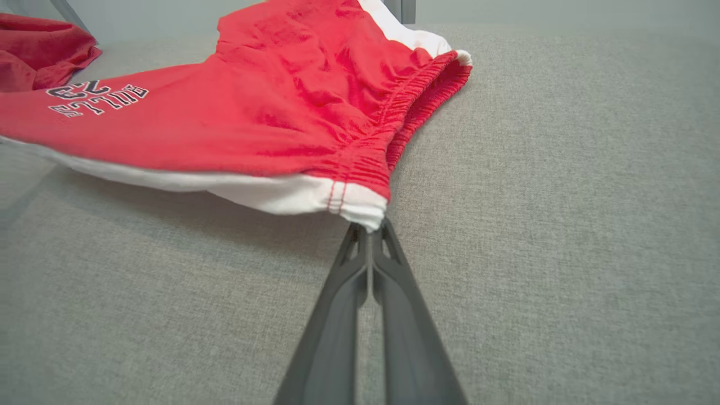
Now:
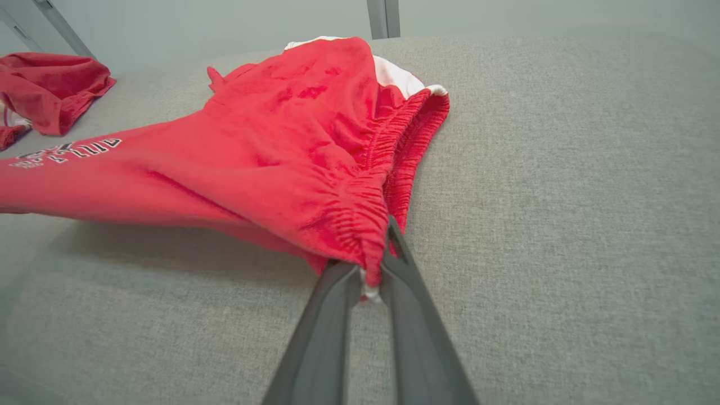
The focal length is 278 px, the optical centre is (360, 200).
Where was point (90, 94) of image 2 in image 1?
[71, 65]
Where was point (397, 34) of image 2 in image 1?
[412, 21]
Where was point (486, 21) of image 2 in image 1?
[508, 15]
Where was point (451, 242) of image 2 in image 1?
[495, 284]
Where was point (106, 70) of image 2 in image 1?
[91, 38]
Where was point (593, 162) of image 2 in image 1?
[657, 194]
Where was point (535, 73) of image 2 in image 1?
[581, 79]
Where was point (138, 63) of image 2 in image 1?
[130, 34]
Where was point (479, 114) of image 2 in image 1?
[521, 123]
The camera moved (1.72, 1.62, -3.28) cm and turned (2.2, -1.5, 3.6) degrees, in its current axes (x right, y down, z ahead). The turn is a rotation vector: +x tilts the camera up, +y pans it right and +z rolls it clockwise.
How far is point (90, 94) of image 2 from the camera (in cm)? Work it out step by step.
In image 1: (71, 65)
Lens distortion: too large to triangulate
Depth ≈ 39.5 cm
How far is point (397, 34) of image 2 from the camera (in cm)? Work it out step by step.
In image 1: (412, 21)
Lens distortion: small
Corrected for the turn = (412, 21) rotated by (-2.2, 1.5, -3.6) degrees = (407, 32)
Parallax in x = 407 - 397 = 10 px
Pixels from centre = 407 - 360 = 47 px
Depth = (focal length · move right - pixels from centre · move ahead) / parallax = (278 · 1.72 - 47 · (-3.28)) / 10 = (478.16 - (-154.16)) / 10 = 632.32 / 10 = 63.2 cm
